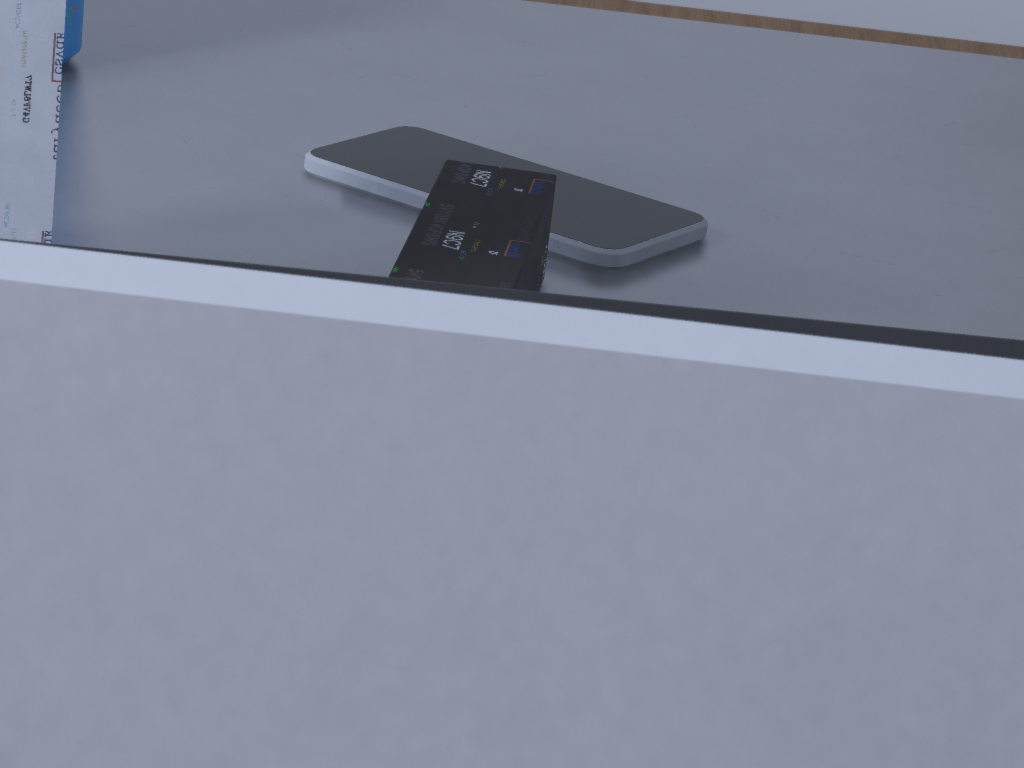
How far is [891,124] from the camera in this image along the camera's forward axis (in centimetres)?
142.7

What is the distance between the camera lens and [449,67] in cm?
143.5

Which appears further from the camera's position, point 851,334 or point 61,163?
point 61,163

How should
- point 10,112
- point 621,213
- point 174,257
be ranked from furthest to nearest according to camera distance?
1. point 621,213
2. point 10,112
3. point 174,257

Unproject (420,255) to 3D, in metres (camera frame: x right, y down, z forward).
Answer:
(-0.031, -0.043, 1.036)

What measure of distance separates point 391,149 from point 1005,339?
703 mm

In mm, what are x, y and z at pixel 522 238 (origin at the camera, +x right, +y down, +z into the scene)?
(4, -50, 1066)

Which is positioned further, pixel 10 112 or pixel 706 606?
pixel 10 112

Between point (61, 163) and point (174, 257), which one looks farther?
point (61, 163)

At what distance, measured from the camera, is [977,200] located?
4.345 feet

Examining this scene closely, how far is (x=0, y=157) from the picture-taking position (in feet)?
3.012

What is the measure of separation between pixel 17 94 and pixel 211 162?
340 mm

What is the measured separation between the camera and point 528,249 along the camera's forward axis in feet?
3.466

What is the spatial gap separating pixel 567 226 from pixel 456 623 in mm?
670

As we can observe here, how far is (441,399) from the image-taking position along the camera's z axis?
1.707 ft

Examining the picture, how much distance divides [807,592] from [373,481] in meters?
0.077

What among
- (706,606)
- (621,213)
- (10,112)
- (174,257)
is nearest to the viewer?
(706,606)

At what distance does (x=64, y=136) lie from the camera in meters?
1.262

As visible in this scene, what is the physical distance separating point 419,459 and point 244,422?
1.20 inches

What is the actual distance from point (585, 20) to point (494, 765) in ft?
3.411

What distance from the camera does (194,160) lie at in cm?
125.1

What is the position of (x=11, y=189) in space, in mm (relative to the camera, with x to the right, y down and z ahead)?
(-150, -58, 922)

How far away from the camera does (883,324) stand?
3.782ft
